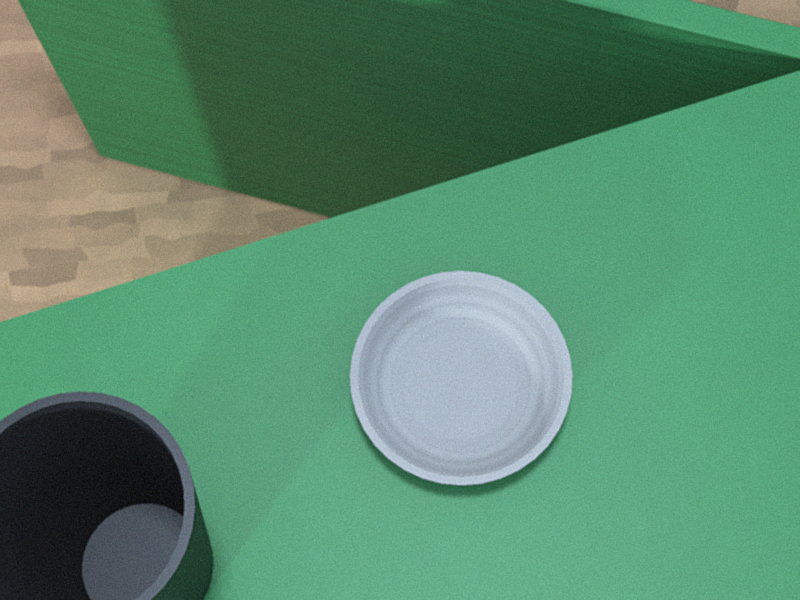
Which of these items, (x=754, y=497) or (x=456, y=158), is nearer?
(x=754, y=497)

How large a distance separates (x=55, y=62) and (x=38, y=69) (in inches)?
6.15

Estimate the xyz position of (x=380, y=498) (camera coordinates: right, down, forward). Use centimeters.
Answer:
(-0.7, 7.4, 53.9)

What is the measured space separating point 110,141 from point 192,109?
109 millimetres

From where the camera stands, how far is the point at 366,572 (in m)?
0.530

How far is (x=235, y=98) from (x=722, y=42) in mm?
299

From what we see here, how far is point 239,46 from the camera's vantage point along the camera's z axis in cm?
73.6

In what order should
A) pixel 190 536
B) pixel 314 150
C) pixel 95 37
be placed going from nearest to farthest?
pixel 190 536, pixel 95 37, pixel 314 150

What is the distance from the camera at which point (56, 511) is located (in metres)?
0.497

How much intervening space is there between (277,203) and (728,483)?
46.6 centimetres

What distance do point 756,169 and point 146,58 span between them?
0.355 m

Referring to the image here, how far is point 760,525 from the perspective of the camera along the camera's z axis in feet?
1.745

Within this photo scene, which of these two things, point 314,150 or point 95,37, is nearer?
point 95,37

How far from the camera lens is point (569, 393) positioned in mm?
533

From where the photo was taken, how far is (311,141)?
82.3 centimetres

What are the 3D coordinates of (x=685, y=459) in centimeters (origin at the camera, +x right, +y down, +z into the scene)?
(10.6, 5.9, 54.1)

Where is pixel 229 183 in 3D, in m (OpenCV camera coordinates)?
(-0.109, -0.074, 0.925)

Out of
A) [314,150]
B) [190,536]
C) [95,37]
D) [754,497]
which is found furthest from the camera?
[314,150]

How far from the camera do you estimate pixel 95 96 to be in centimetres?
85.4

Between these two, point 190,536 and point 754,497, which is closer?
point 190,536

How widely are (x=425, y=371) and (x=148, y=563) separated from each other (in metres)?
0.124

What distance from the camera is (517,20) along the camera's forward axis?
632 millimetres

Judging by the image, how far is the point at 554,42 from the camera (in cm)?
64.0
